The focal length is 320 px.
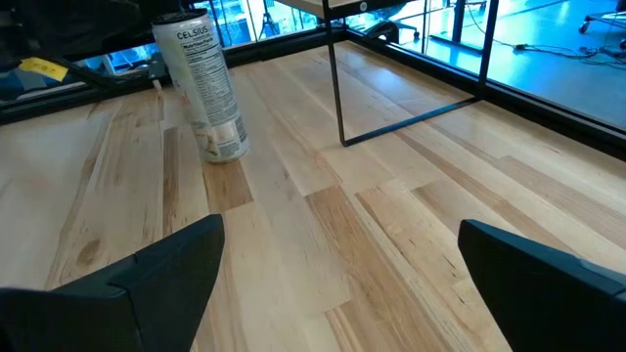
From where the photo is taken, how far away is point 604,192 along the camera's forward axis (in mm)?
260

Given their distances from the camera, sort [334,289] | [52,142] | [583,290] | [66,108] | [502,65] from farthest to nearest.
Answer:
[502,65]
[66,108]
[52,142]
[334,289]
[583,290]

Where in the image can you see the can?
(203, 88)

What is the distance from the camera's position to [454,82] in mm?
453

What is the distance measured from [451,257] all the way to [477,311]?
4.2 centimetres

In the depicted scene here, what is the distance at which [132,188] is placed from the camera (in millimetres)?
359

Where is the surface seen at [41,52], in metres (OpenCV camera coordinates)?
(-0.222, -0.100, 0.252)

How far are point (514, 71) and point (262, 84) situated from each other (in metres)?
2.595

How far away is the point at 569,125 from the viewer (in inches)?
12.73

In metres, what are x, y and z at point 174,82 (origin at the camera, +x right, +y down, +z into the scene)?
(-0.146, -0.095, 0.321)

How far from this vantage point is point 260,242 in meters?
0.267

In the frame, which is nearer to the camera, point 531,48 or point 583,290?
point 583,290

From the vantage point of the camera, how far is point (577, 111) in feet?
1.081

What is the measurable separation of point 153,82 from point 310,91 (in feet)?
1.115

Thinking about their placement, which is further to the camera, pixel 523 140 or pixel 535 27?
pixel 535 27

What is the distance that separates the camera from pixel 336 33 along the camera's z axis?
72.5 centimetres

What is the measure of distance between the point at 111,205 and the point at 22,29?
0.567 feet

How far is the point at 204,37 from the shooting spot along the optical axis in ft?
0.977
